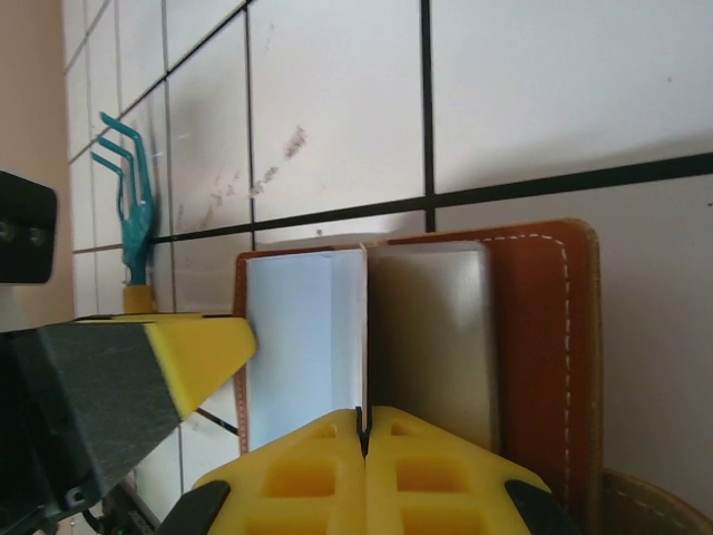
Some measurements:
(1) Estimate depth: the spot at x=322, y=88. [millimeters]
Solution: 159 millimetres
(2) Report the point-to-point distance between the spot at x=205, y=19 and the spot at x=378, y=211. [millimeters]
Solution: 165 millimetres
(3) Need depth of the spot at x=378, y=211 from the camera. [millimeters]
Solution: 141 millimetres
(4) Calculate the distance from the spot at x=636, y=139 to the spot at x=322, y=88. [millimeters]
Solution: 107 millimetres
(5) Camera distance of the spot at x=97, y=486? [millimeters]
Solution: 148 millimetres
